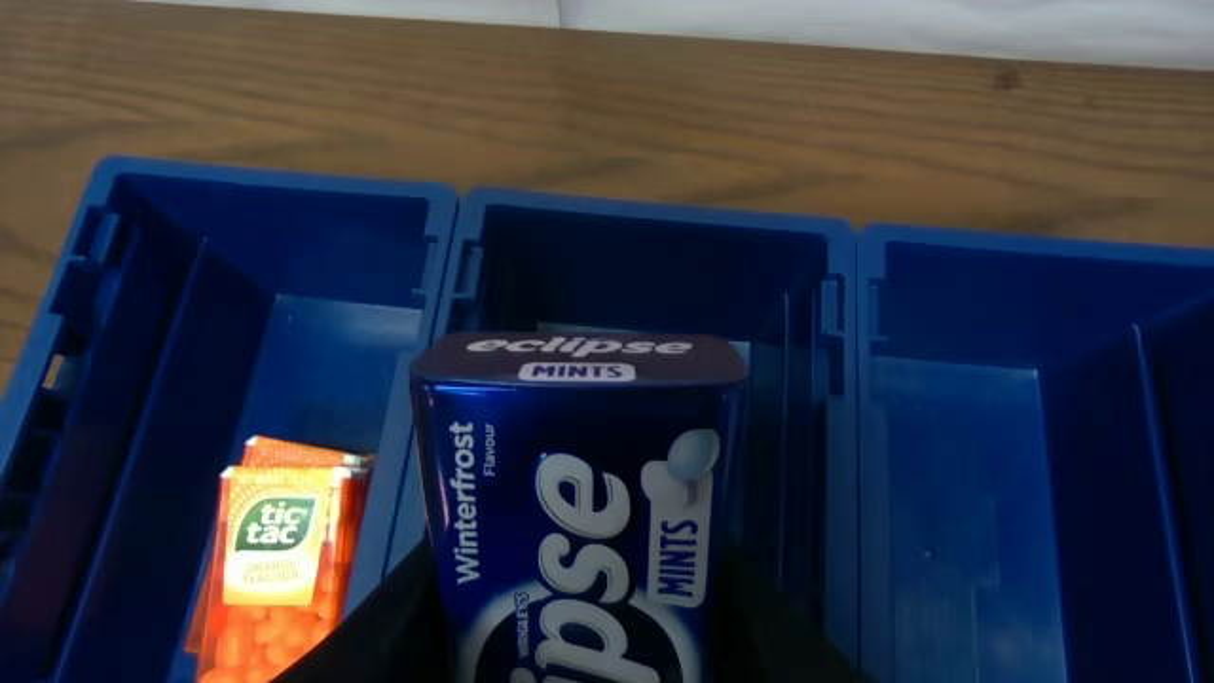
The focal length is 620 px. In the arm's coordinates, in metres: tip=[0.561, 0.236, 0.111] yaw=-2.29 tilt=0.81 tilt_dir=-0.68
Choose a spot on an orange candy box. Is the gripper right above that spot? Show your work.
Orange candy box: pixel (285, 551)
Spot straight below the gripper: (605, 538)
Error right in the picture ≈ -0.089 m
Error up in the picture ≈ -0.005 m
Picture right, in the arm's axes = (cos(yaw), sin(yaw)) = (cos(-2.29), sin(-2.29)) = (-0.659, -0.752)
Picture up, in the arm's axes = (-sin(yaw), cos(yaw)) = (0.752, -0.659)
Move = error right × picture right + error up × picture up = -0.089 × (-0.659, -0.752) + (-0.005) × (0.752, -0.659) = (0.055, 0.070) m
Goal = tip + move = (0.561, 0.236) + (0.055, 0.070) = (0.616, 0.306) m
Length of the move = √(0.055² + 0.070²) = 0.089 m
Lined up (within 0.02 m)? 0.089 ≥ 0.02, so no
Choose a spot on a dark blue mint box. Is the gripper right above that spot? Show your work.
Dark blue mint box: pixel (577, 503)
Spot straight below the gripper: (605, 538)
Error right in the picture ≈ -0.001 m
Error up in the picture ≈ 0.003 m
Picture right, in the arm's axes = (cos(yaw), sin(yaw)) = (cos(-2.29), sin(-2.29)) = (-0.659, -0.752)
Picture up, in the arm's axes = (-sin(yaw), cos(yaw)) = (0.752, -0.659)
Move = error right × picture right + error up × picture up = -0.001 × (-0.659, -0.752) + 0.003 × (0.752, -0.659) = (0.003, -0.001) m
Goal = tip + move = (0.561, 0.236) + (0.003, -0.001) = (0.564, 0.235) m
Length of the move = √(0.003² + (-0.001)²) = 0.003 m
Lined up (within 0.02 m)? 0.003 < 0.02, so yes
